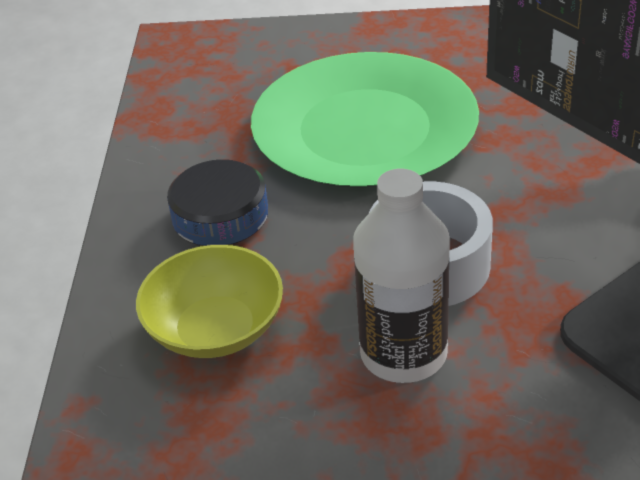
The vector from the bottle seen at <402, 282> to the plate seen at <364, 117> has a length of 34.7cm.
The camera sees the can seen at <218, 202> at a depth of 90.8cm.
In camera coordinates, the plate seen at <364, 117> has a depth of 103.7cm.
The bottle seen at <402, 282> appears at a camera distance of 72.4cm.
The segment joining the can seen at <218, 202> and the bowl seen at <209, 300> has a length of 9.1cm.
